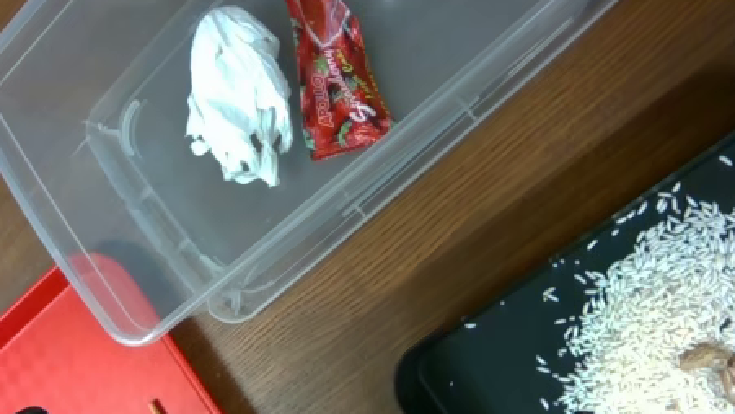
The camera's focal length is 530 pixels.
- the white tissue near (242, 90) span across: 59 mm
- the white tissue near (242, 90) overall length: 100 mm
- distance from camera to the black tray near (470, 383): 306 mm
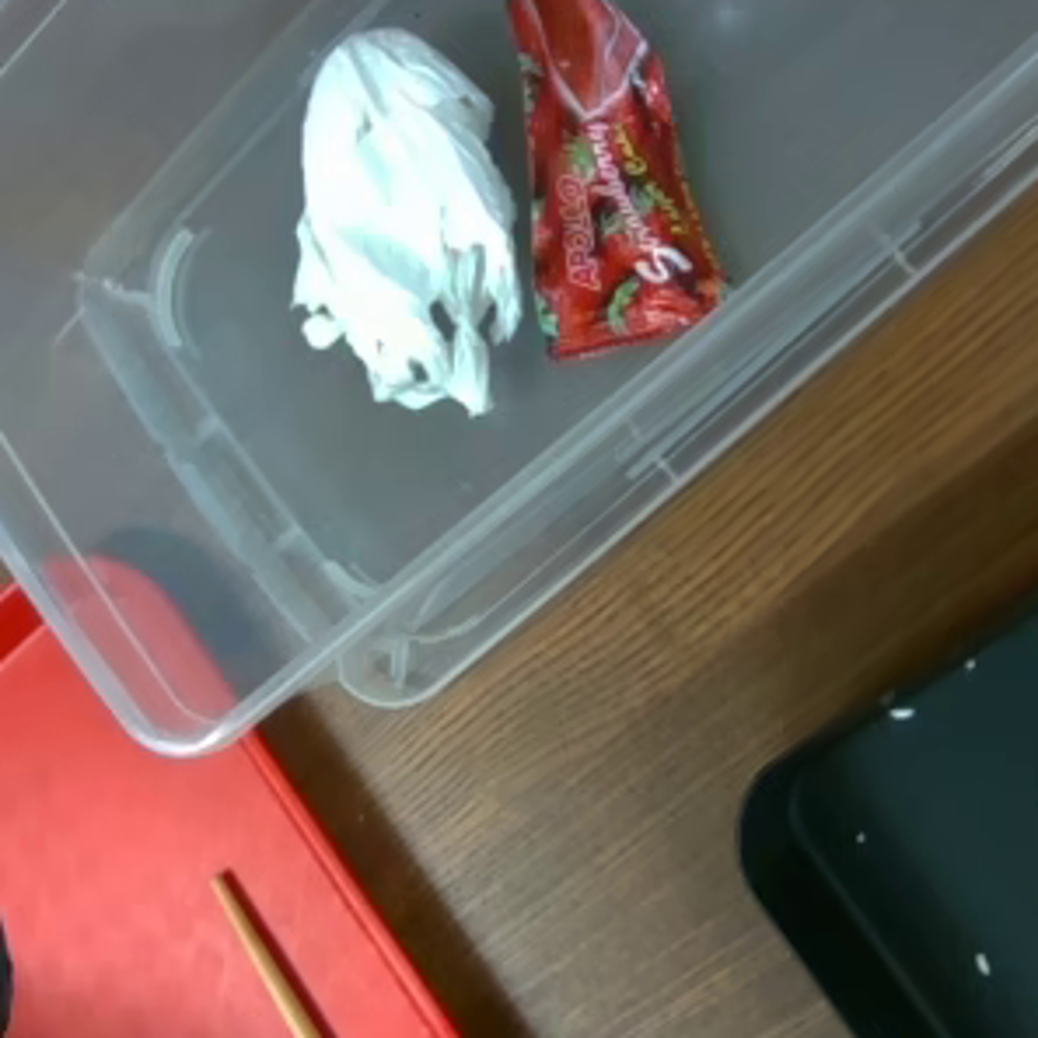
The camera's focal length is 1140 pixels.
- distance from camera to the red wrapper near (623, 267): 306 mm
